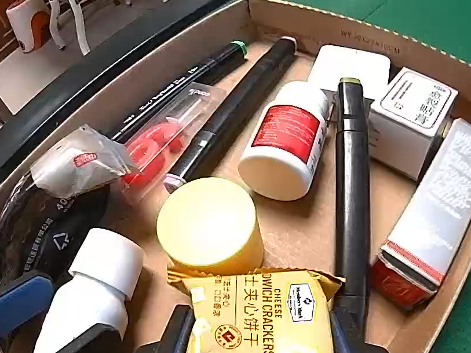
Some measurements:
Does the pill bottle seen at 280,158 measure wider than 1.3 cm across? Yes
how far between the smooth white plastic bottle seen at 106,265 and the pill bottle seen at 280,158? 8.2 cm
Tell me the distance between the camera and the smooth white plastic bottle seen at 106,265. 13.2 cm
